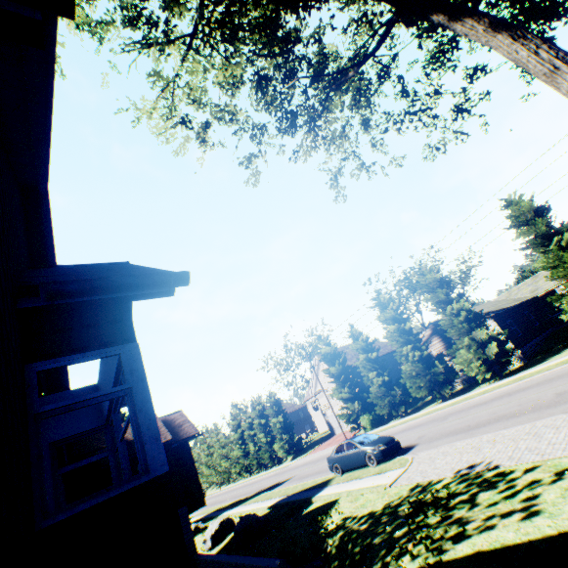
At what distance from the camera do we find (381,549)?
794 cm

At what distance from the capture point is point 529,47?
5.88 m

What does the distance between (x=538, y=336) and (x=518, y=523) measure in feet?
100

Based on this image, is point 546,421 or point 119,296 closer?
point 119,296

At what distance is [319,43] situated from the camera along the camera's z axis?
42.1 feet

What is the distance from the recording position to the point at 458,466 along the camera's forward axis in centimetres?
1049

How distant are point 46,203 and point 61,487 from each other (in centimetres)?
776

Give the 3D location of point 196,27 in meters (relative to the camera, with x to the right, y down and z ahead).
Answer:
(-3.04, -9.03, 10.90)

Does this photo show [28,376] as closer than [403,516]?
Yes

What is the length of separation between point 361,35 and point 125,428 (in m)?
16.3

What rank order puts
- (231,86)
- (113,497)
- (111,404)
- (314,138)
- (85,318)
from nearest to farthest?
(113,497) → (85,318) → (111,404) → (231,86) → (314,138)

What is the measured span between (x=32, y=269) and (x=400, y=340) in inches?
1138

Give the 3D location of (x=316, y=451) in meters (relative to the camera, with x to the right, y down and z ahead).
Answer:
(4.46, 22.64, 42.88)

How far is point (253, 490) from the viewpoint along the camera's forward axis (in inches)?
1389

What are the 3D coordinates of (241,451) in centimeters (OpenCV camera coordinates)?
(-792, 3196, 6101)

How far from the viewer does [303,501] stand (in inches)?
677

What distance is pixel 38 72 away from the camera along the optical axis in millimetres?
2148

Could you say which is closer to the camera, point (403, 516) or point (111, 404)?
point (111, 404)

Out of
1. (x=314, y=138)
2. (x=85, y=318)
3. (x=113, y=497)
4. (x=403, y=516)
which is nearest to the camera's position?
(x=113, y=497)

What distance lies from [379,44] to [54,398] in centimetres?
1180

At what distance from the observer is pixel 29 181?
6572mm

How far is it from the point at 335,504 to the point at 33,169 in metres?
15.5

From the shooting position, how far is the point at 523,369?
23.0 metres
